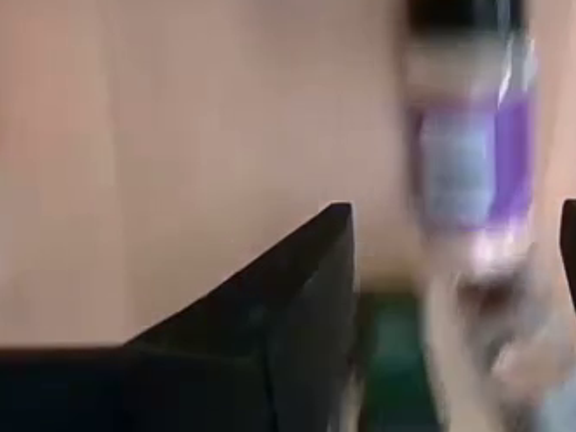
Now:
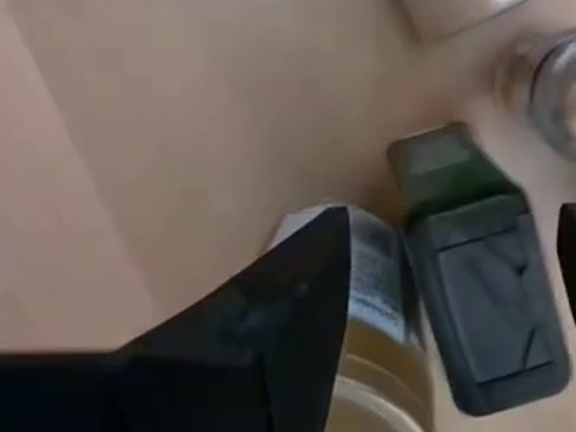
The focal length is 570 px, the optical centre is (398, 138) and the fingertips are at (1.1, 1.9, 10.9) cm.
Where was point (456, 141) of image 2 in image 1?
[410, 341]
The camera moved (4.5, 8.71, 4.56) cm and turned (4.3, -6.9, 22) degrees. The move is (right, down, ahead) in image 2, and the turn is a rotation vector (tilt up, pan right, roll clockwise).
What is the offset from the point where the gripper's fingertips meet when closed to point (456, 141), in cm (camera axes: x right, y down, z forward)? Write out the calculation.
In image 1: (410, 341)
Lens distortion: small
With the camera's turn undone = (410, 341) rotated by (-4.3, 6.9, -22) degrees = (567, 360)
Parallax in y = 360 - 141 = 219 px
Pixels from centre = 360 - 138 = 222 px
Depth = (focal length · move down - pixels from centre · move ahead) / parallax = (570 · 8.71 - 222 · 4.56) / 219 = (4964.7 - 1012.32) / 219 = 3952.38 / 219 = 18.0 cm
Right of the camera = (x - centre x) · depth / focal length = (456 - 398) · 18.0 / 570 = 1.8 cm
Down from the camera = (y - centre y) · depth / focal length = (141 - 138) · 18.0 / 570 = 0.1 cm
Offset = (right, down, depth) - fingertips = (1.8, 0.1, 18.0) - (1.1, 1.9, 10.9) = (0.7, -1.8, 7.1) cm
Between the fingers? no
